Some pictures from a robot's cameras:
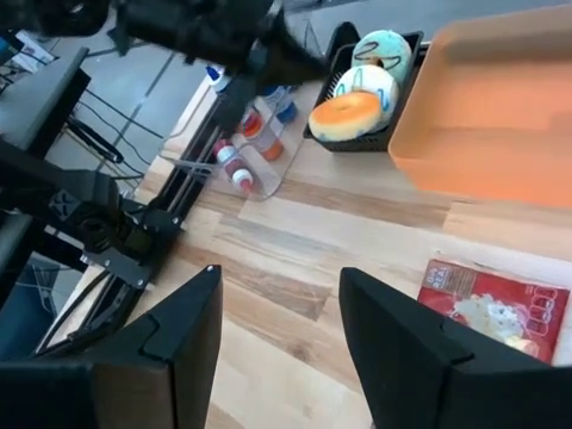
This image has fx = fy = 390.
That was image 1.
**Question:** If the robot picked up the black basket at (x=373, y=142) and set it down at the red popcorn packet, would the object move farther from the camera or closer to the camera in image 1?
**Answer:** Closer.

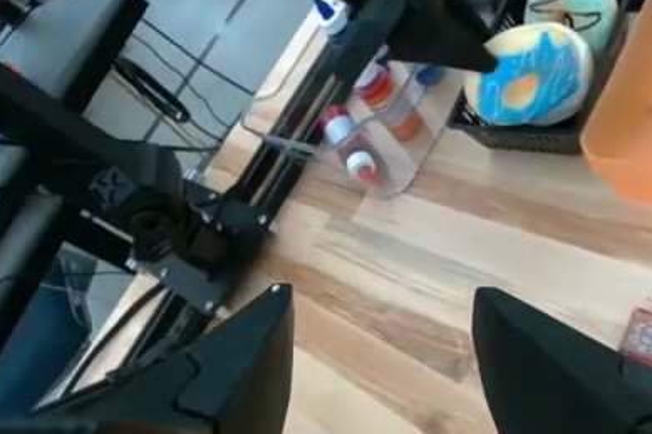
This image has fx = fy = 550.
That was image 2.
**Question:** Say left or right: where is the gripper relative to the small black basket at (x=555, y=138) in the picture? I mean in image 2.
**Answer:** Left.

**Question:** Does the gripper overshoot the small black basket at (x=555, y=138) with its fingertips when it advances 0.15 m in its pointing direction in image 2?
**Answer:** No.

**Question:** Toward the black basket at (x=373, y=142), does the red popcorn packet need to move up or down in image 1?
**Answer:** Up.

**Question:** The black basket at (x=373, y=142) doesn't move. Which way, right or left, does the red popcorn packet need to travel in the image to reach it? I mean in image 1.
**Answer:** Left.

